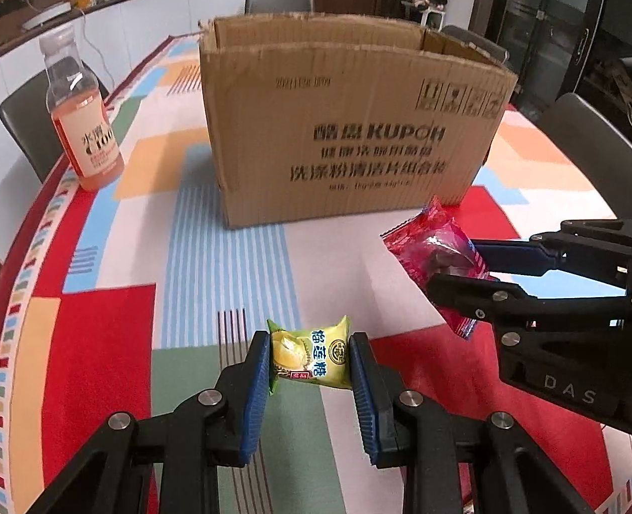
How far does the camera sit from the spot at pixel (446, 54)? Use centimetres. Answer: 24.6
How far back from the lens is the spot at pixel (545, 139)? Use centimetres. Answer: 45.2
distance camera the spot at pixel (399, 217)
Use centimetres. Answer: 27.3
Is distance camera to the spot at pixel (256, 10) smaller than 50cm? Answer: no
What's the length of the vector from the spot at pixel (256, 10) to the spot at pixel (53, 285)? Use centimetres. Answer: 166.2
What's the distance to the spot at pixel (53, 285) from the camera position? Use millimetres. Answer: 202
